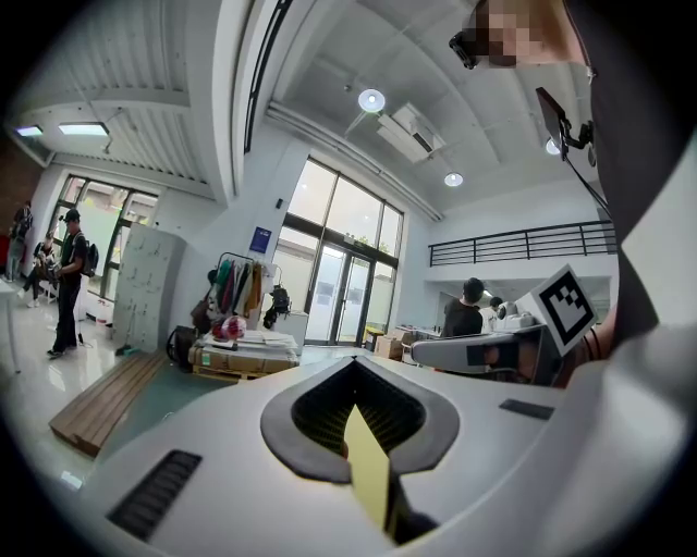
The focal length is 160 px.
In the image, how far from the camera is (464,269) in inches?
172.19

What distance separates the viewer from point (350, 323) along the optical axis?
13.350 feet

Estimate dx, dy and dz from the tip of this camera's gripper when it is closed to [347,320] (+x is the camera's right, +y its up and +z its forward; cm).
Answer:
(-7.4, -103.0, 393.2)

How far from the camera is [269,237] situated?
2852 millimetres

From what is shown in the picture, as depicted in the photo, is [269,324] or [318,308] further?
[318,308]

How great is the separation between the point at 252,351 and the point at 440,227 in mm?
6276

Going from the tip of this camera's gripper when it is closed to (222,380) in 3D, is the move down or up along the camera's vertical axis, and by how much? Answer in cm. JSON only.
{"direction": "down", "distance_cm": 107.9}

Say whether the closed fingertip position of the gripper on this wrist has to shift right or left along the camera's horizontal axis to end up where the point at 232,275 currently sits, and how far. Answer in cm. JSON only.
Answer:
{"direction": "left", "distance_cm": 172.0}

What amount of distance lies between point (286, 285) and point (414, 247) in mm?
4048

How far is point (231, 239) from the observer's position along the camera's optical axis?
8.143 ft

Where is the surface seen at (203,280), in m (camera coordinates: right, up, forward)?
(-2.469, -0.047, 2.212)

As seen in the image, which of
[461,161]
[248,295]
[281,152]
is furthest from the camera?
[461,161]

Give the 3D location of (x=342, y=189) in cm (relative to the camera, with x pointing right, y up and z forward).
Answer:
(-21.5, 234.6, 408.4)

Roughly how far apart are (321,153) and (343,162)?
0.600m

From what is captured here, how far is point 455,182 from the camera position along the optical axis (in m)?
3.835

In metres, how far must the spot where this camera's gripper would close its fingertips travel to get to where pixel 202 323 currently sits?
2.778

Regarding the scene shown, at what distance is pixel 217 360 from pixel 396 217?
5.688 meters

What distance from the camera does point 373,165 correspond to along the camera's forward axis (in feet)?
12.578

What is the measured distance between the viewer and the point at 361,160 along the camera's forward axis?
143.56 inches

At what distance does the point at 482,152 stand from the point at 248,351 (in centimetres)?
657.9

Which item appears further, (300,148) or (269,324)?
(300,148)

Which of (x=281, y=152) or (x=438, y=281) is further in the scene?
(x=438, y=281)

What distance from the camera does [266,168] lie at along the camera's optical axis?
278.2cm

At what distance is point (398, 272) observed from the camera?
492.8cm

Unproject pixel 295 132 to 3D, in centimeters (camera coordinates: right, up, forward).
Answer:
(-132.7, 352.4, 309.8)

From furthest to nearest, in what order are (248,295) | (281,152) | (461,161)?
(461,161) > (281,152) > (248,295)

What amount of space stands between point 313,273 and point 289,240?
34.76 inches
